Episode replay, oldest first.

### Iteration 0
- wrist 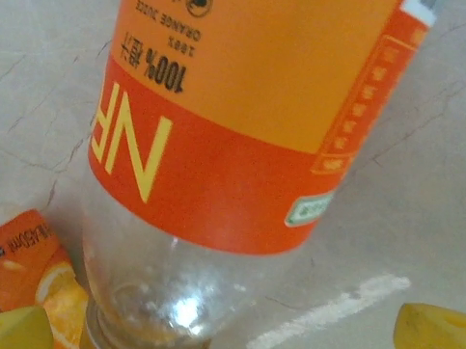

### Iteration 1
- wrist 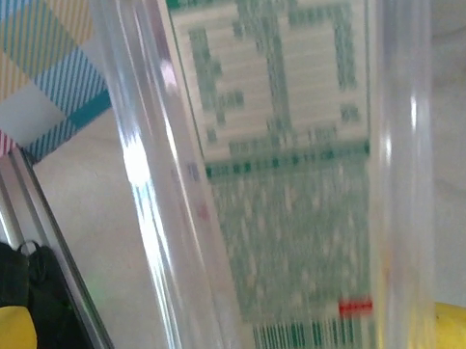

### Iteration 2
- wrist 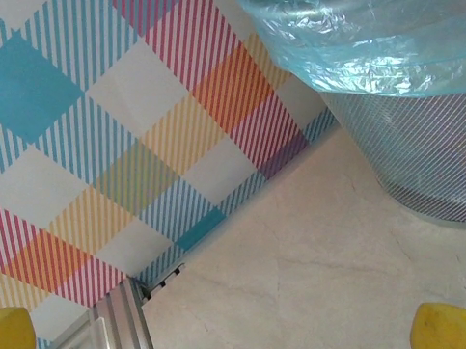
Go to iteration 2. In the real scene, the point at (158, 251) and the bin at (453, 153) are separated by 436 millimeters, point to point.
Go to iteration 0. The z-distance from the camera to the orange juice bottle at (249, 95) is 58 millimeters.
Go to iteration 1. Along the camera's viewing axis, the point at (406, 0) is 497 millimeters out.
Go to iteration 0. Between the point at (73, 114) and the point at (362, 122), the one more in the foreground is the point at (362, 122).
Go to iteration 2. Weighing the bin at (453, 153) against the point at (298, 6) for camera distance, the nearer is the point at (298, 6).
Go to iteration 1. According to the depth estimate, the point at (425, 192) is 384 millimeters from the camera.
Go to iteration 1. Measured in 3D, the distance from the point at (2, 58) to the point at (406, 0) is 543 millimeters.
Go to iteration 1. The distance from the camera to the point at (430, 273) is 345 millimeters.
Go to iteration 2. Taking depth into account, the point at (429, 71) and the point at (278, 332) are 317 millimeters apart.
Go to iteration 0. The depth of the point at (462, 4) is 97 millimeters.
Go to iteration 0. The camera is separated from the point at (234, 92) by 58 millimeters.
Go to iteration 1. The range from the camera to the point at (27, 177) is 555 millimeters.
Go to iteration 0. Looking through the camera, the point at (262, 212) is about 68 millimeters away.
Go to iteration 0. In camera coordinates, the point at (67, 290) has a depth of 126 millimeters.
